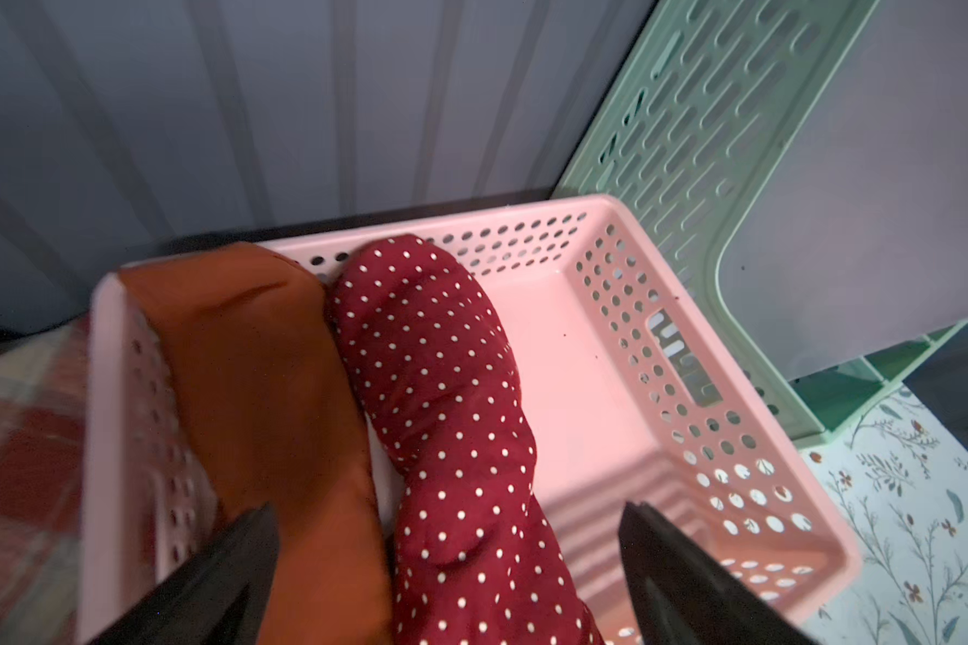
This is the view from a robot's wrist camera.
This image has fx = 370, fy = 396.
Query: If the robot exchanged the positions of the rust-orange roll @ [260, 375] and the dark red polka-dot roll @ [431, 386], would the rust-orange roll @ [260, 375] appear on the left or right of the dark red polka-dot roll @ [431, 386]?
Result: right
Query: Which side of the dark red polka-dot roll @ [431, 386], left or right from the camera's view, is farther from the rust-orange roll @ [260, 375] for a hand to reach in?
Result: right
